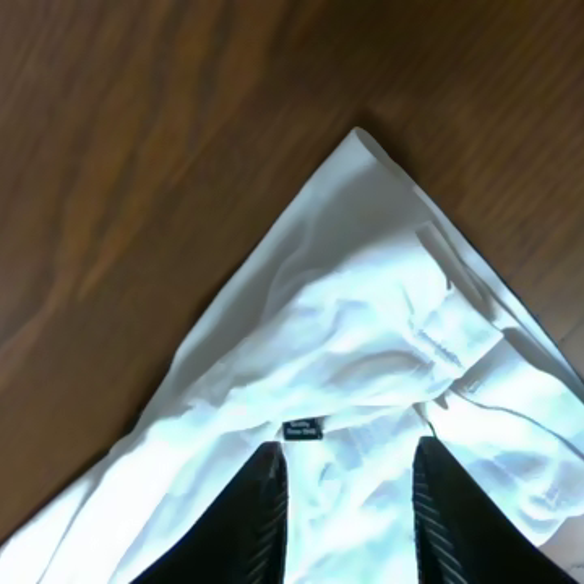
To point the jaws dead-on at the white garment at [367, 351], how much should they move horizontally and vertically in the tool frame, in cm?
Right by 0.8 cm and down by 3.3 cm.
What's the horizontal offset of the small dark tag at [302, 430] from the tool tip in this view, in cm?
Left by 1.9 cm.
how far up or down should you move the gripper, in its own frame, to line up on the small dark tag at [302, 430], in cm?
Down by 7.6 cm.
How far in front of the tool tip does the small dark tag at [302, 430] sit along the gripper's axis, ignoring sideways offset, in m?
0.107 m.
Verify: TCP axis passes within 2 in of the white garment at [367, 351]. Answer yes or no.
Yes.
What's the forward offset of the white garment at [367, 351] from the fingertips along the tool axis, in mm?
100 mm.
